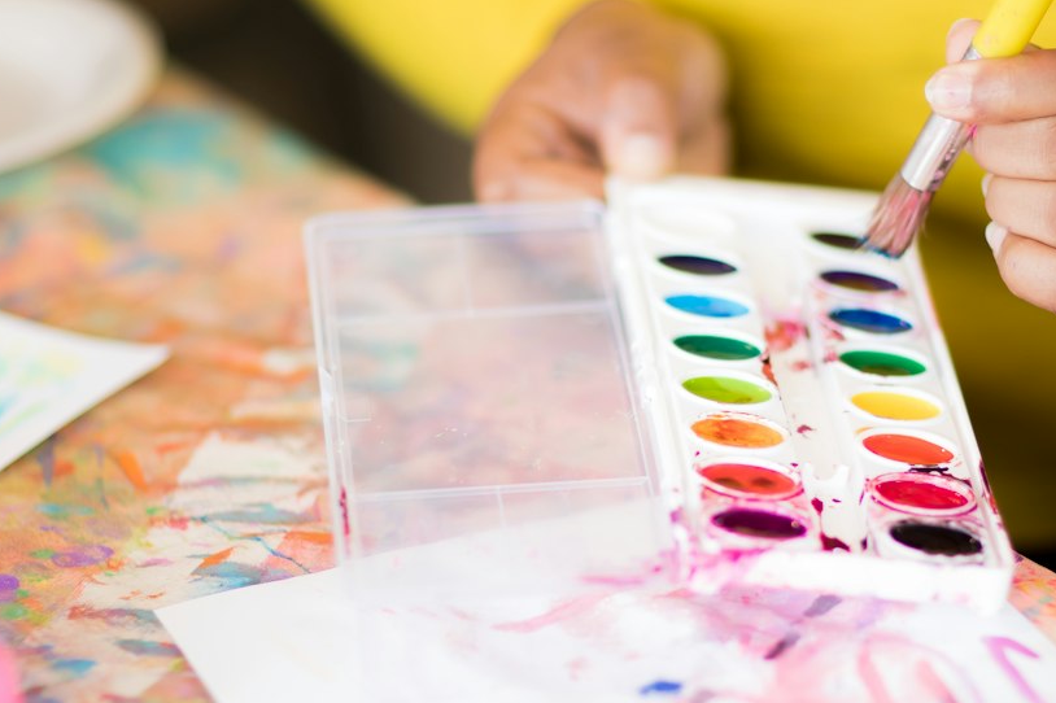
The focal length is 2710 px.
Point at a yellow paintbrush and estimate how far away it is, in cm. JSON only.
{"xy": [1007, 33], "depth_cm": 74.7}
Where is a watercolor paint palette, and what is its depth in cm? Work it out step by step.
Position in the image: (655, 391)
Opposite edges: (319, 328), (973, 453)
Span in pixels = √((973 − 319)² + (453 − 328)²) = 666 px
Physical span ≈ 19.1 cm
Distance from the camera = focal length × physical span / span in pixels = 2710 × 19.1 / 666 = 77.7 cm
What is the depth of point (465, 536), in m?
0.732
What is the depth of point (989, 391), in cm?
100.6
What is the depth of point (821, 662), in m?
0.691
